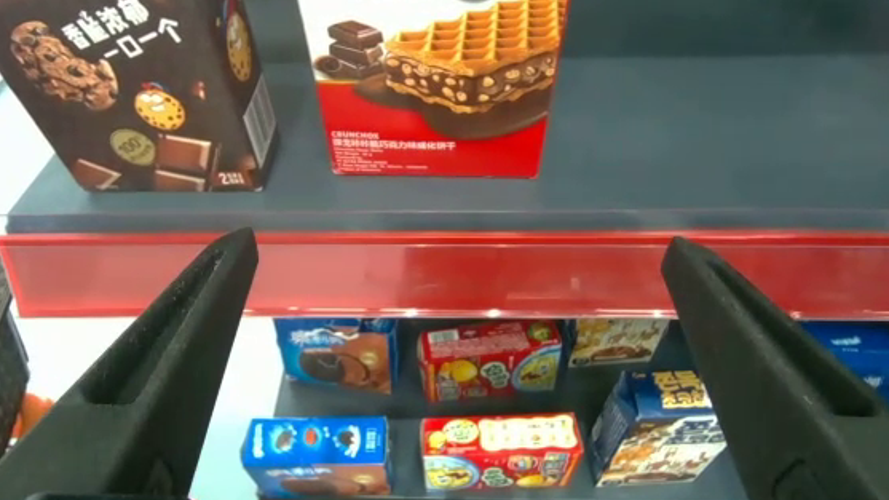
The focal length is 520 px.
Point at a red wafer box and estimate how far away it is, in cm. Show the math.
Position in the image: (484, 451)
Edges: (424, 455), (583, 449)
Size in pixels = √((583 − 424)² + (455 − 449)²) = 159 px
Physical size ≈ 14.0 cm
Depth = focal length × physical size ÷ size in pixels = 520 × 14.0 ÷ 159 = 45.8 cm
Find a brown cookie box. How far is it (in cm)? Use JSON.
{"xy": [128, 75], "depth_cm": 19.0}
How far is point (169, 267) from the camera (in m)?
0.219
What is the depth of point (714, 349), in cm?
10.5
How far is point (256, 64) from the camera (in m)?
0.218
